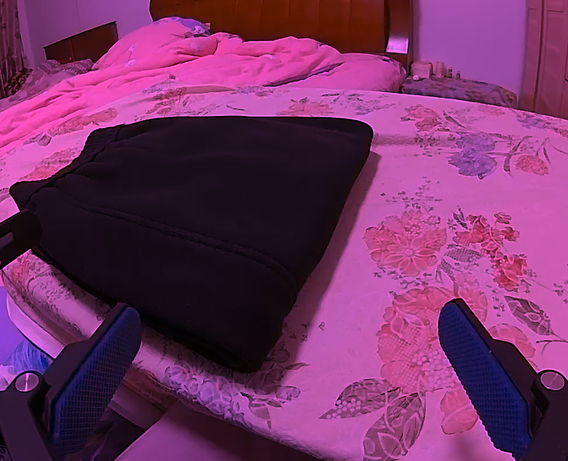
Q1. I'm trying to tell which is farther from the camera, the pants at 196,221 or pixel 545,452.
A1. the pants at 196,221

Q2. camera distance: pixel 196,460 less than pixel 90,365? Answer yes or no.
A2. no

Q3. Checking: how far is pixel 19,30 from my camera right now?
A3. ~296 centimeters

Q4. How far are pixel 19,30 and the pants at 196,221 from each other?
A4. ~480 centimeters

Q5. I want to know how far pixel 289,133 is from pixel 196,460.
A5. ~33 centimeters

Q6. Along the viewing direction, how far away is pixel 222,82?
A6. ~110 centimeters

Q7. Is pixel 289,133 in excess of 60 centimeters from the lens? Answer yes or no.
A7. no

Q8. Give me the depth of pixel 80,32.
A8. ~270 centimeters

